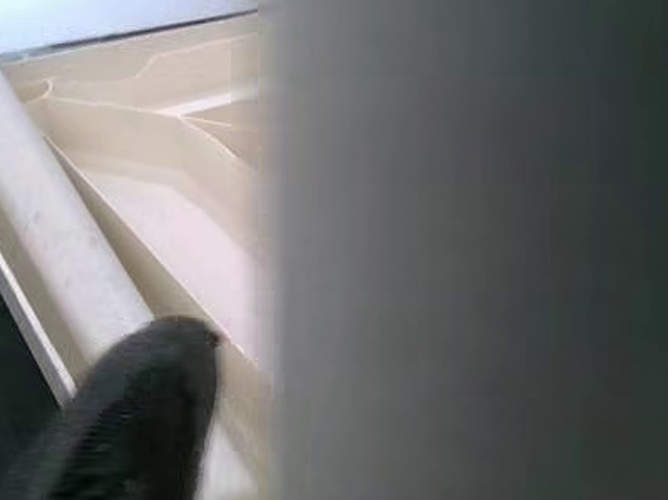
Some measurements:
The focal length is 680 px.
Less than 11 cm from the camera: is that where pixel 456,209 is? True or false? True.
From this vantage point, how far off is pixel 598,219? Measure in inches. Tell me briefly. The distance between the lens and pixel 598,219 is 2.5 in.
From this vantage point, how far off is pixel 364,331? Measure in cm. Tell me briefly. Along the camera's viewing axis, pixel 364,331 is 10.1 cm out.
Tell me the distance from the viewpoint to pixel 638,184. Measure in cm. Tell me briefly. The z-distance from the camera to pixel 638,184 is 6.1 cm.
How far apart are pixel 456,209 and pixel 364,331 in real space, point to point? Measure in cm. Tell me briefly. Going straight from pixel 456,209 to pixel 364,331 covers 3.0 cm.
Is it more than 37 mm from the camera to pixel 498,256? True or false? True.
